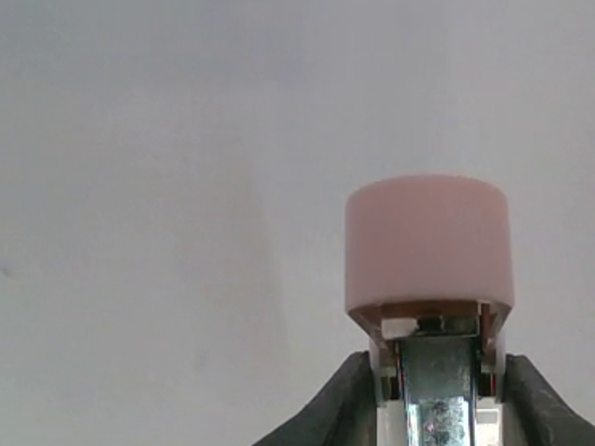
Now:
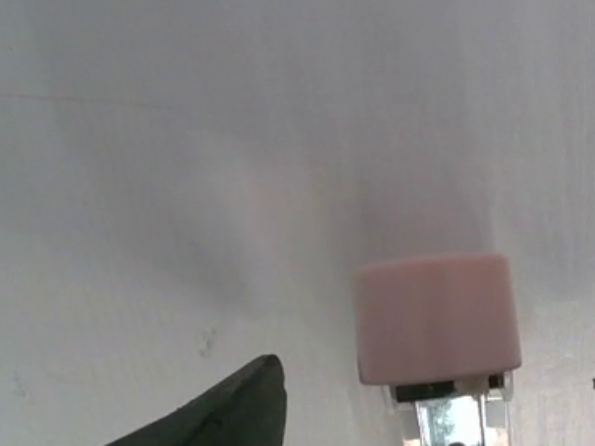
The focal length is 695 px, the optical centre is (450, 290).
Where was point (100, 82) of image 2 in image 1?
[158, 178]
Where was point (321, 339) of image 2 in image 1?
[275, 354]
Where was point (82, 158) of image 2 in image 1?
[139, 223]
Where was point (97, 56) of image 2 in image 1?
[158, 163]
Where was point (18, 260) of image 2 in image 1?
[85, 289]
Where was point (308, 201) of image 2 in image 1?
[273, 254]
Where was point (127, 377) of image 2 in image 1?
[139, 380]
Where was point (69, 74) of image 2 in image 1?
[141, 173]
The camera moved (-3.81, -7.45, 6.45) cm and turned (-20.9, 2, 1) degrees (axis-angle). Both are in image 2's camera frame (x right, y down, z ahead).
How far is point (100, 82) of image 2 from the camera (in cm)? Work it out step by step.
Same point in image 1: (158, 178)
Lens distortion: small
Without the rotation = (158, 178) rotated by (20.9, -2, -1) degrees = (81, -110)
Disparity in y = -110 − 82 = -192 px
Pixels from centre = -110 − 290 = -400 px
Depth = (focal length × move down − pixels from centre × move ahead) / disparity = (695 × (-7.45) − (-400) × 6.45) / (-192) = (-5177.75 − (-2580)) / (-192) = -2597.75 / (-192) = 13.5 cm
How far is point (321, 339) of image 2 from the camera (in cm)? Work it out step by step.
Same point in image 1: (275, 354)
Lens distortion: small
Without the rotation = (275, 354) rotated by (20.9, -2, -1) degrees = (241, 98)
Disparity in y = 98 − 339 = -241 px
Pixels from centre = 98 − 290 = -192 px
Depth = (focal length × move down − pixels from centre × move ahead) / disparity = (695 × (-7.45) − (-192) × 6.45) / (-241) = (-5177.75 − (-1238.4)) / (-241) = -3939.35 / (-241) = 16.3 cm
